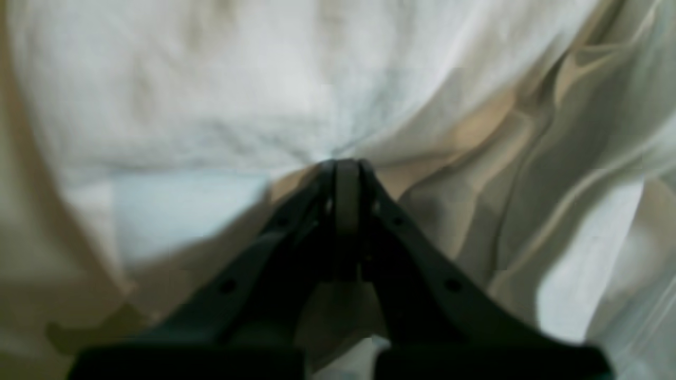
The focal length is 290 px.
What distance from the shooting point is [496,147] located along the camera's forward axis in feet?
0.457

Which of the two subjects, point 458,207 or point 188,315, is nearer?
point 188,315

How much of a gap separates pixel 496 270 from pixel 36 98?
0.622ft

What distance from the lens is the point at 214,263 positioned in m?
0.112

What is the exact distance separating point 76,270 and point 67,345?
3.4 cm

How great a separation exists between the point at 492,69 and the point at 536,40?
24mm

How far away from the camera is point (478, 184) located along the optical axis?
138 mm

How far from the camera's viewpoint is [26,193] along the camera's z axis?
0.296 feet

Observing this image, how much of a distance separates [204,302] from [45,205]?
8.1 centimetres

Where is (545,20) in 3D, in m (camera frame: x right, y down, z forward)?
(0.087, -0.074, 0.122)

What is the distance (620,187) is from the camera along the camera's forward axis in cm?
14.0

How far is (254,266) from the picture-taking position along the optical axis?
0.068m

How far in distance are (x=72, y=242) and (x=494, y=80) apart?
17.7 cm

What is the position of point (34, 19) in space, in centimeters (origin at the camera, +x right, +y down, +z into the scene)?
(-8.4, -4.7, 7.5)

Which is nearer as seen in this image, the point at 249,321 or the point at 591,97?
the point at 249,321

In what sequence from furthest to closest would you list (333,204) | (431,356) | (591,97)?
1. (591,97)
2. (333,204)
3. (431,356)

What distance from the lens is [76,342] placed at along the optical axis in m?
0.109

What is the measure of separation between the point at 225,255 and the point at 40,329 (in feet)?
0.241

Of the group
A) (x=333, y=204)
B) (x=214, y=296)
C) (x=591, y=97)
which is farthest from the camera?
(x=591, y=97)

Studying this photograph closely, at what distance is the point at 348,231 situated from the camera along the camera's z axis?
10.0cm

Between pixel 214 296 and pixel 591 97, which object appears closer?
pixel 214 296

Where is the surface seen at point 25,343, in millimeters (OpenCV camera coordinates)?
(-120, 57, 105)

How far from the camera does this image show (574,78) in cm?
14.0
